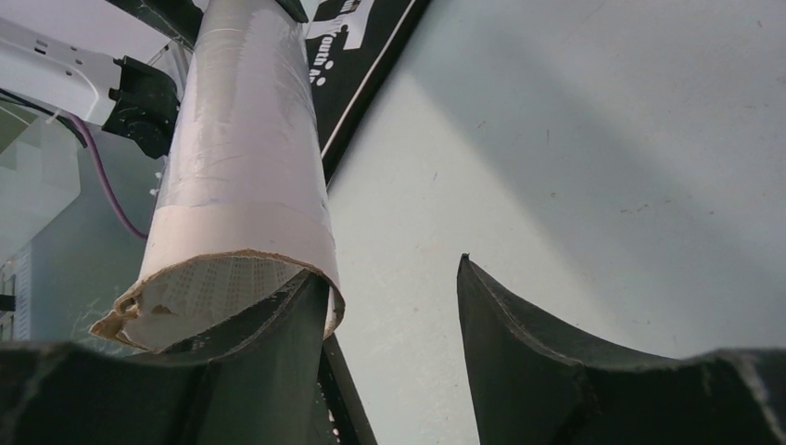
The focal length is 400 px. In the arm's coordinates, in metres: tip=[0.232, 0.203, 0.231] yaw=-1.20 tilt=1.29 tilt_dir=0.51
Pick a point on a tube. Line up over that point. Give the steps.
Tube: at (246, 158)
Going straight down, the gripper lands at: (500, 327)
Offset right in the image ≈ -0.036 m
Offset up in the image ≈ 0.032 m
Image right, in the arm's axes = (cos(yaw), sin(yaw)) = (cos(-1.20), sin(-1.20)) = (0.362, -0.932)
Image up, in the arm's axes = (-sin(yaw), cos(yaw)) = (0.932, 0.362)
Move = offset right × image right + offset up × image up = -0.036 × (0.362, -0.932) + 0.032 × (0.932, 0.362) = (0.017, 0.045) m
Goal = tip + move = (0.232, 0.203) + (0.017, 0.045) = (0.249, 0.248) m
Distance to move = √(0.017² + 0.045²) = 0.048 m
Already lined up (within 0.02 m)? 0.048 ≥ 0.02, so no
